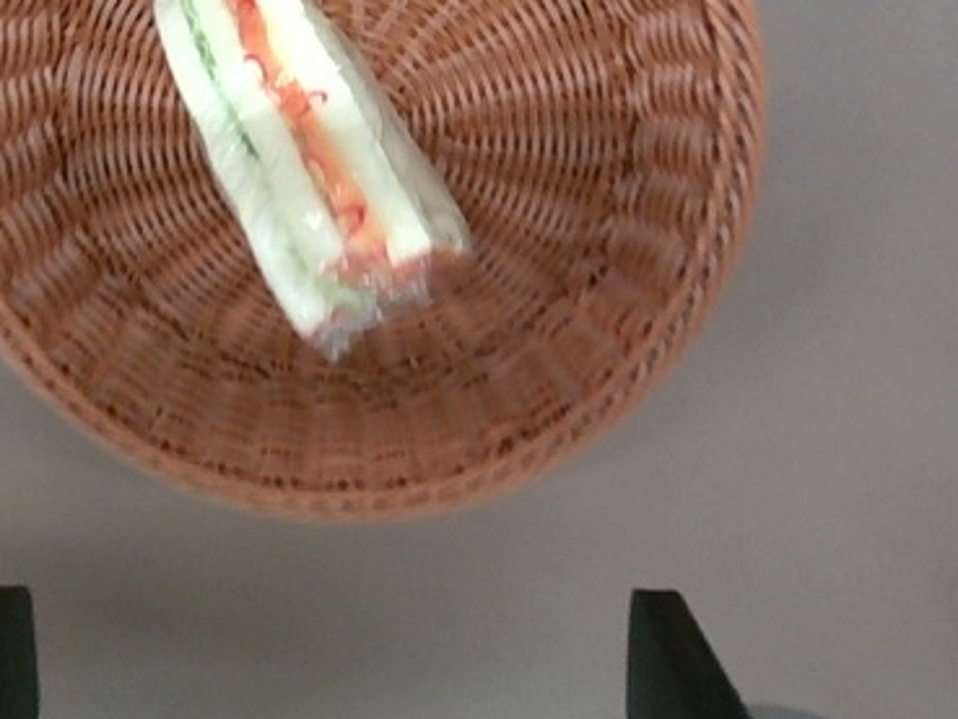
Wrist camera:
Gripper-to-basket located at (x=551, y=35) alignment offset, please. 64 millimeters to the right, 107 millimeters up
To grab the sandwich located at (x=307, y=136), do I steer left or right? left
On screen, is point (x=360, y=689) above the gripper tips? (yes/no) no
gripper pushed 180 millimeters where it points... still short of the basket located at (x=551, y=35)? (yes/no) yes
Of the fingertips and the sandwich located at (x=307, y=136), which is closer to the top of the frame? the sandwich located at (x=307, y=136)
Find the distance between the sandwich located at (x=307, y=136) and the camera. 298 millimeters
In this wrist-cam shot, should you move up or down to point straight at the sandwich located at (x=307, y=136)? up
